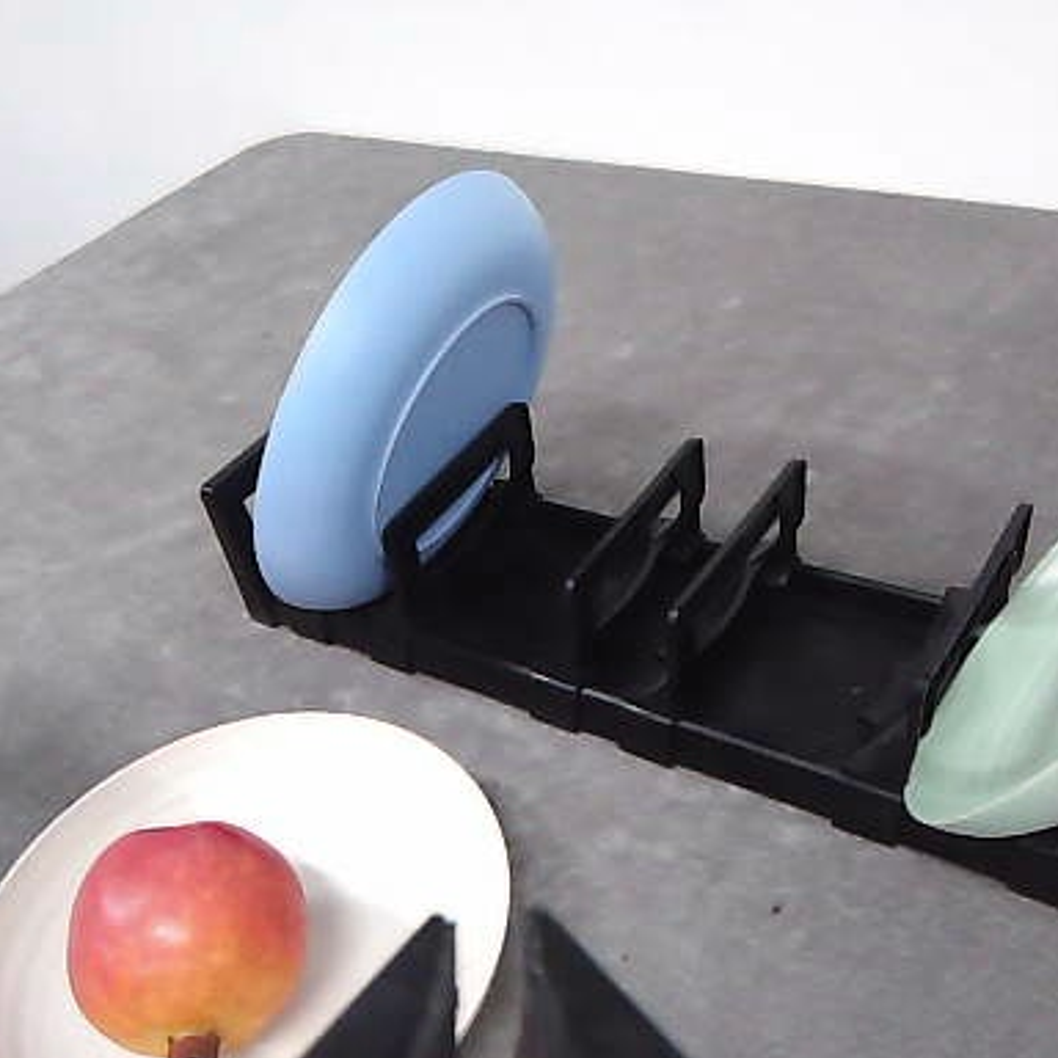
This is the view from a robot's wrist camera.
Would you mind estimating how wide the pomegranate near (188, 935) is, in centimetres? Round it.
8
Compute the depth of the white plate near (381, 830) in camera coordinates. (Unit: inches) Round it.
19
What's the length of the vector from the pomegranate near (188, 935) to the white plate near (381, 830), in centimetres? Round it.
10
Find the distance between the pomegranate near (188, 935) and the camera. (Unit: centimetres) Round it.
40
